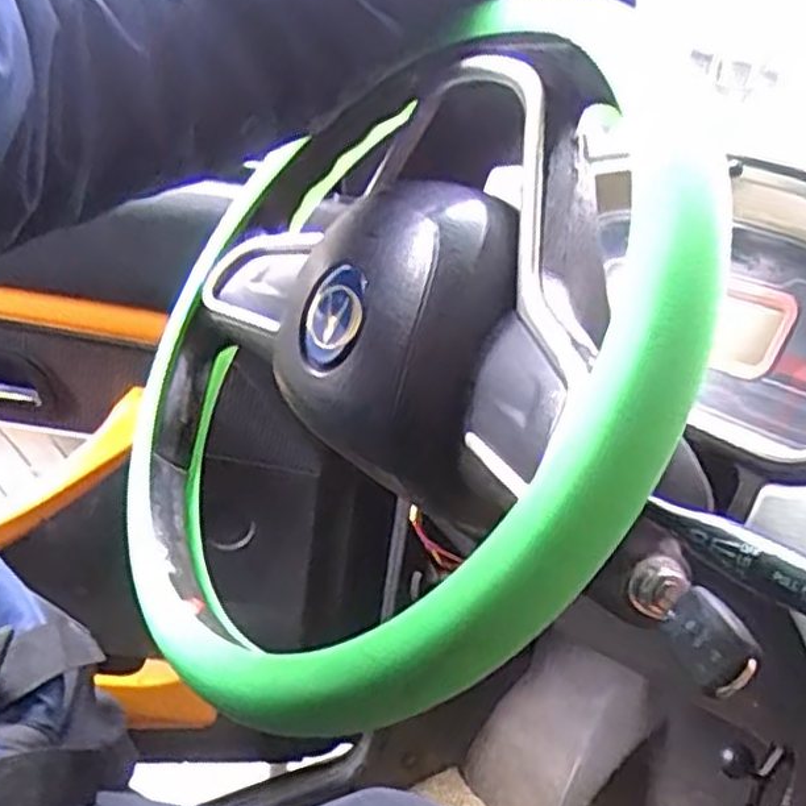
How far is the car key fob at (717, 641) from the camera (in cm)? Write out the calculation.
Opposite edges: (675, 604), (747, 683)
Real size ≈ 5.1 cm
Size in the image = √((747 - 675)² + (683 - 604)²) = 107 px
Focal length ≈ 870 px
Depth = focal length × real size / size in the image = 870 × 5.1 / 107 = 41.5 cm
